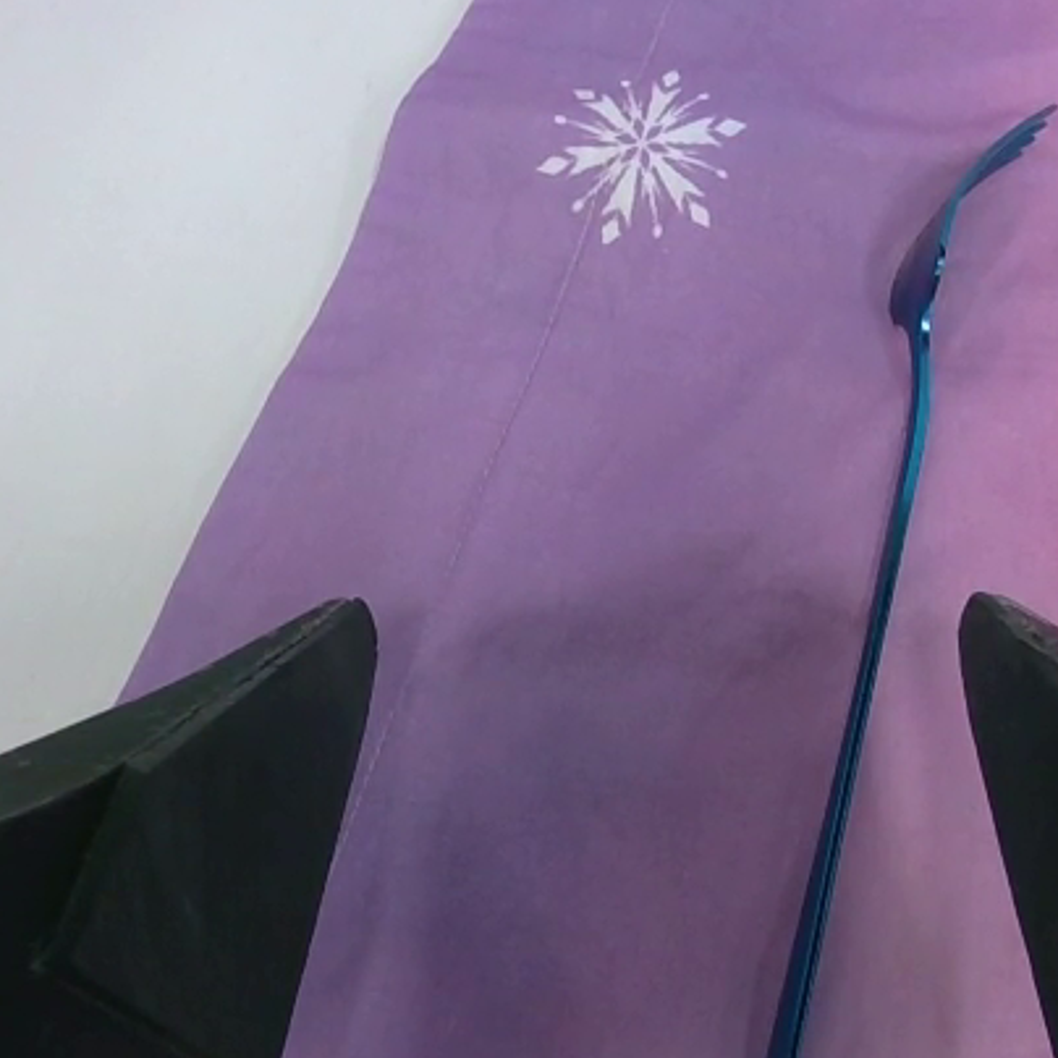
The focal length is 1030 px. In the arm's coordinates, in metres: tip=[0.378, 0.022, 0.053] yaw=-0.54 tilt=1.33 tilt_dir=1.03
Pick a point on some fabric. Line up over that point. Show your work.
Fabric: at (585, 441)
Where the gripper would land: (663, 689)
Offset right in the image ≈ -0.015 m
Offset up in the image ≈ 0.048 m
Image right, in the arm's axes = (cos(yaw), sin(yaw)) = (cos(-0.54), sin(-0.54)) = (0.858, -0.514)
Image up, in the arm's axes = (-sin(yaw), cos(yaw)) = (0.514, 0.858)
Move = offset right × image right + offset up × image up = -0.015 × (0.858, -0.514) + 0.048 × (0.514, 0.858) = (0.012, 0.049) m
New position = tip + move = (0.378, 0.022) + (0.012, 0.049) = (0.390, 0.071) m
Distance to move = √(0.012² + 0.049²) = 0.050 m
Lined up to begin with (within 0.02 m)? 0.050 ≥ 0.02, so no
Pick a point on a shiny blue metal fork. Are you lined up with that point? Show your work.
Shiny blue metal fork: at (917, 281)
Where the gripper would land: (663, 689)
Offset right in the image ≈ 0.052 m
Offset up in the image ≈ 0.084 m
Image right, in the arm's axes = (cos(yaw), sin(yaw)) = (cos(-0.54), sin(-0.54)) = (0.858, -0.514)
Image up, in the arm's axes = (-sin(yaw), cos(yaw)) = (0.514, 0.858)
Move = offset right × image right + offset up × image up = 0.052 × (0.858, -0.514) + 0.084 × (0.514, 0.858) = (0.088, 0.045) m
New position = tip + move = (0.378, 0.022) + (0.088, 0.045) = (0.466, 0.067) m
Distance to move = √(0.088² + 0.045²) = 0.099 m
Lined up (within 0.02 m)? 0.099 ≥ 0.02, so no
